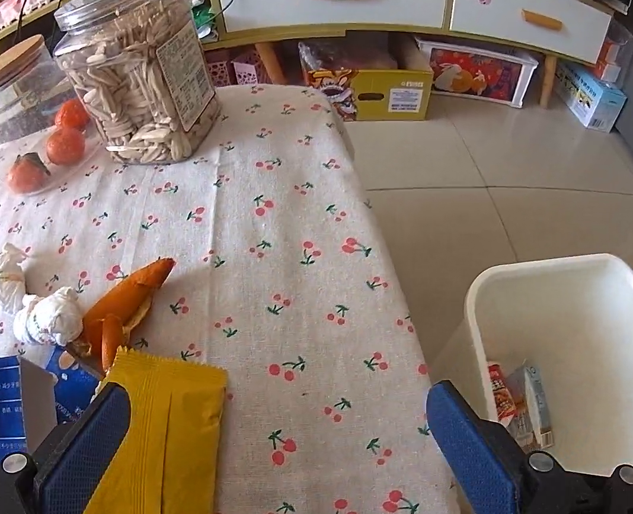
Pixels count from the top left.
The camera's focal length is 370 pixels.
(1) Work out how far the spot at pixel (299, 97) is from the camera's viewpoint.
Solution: 31.9 centimeters
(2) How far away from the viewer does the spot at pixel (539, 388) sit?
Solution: 41.4 centimeters
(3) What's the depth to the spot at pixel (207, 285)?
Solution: 20.9 centimeters
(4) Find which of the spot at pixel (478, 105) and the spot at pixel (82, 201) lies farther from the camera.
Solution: the spot at pixel (478, 105)
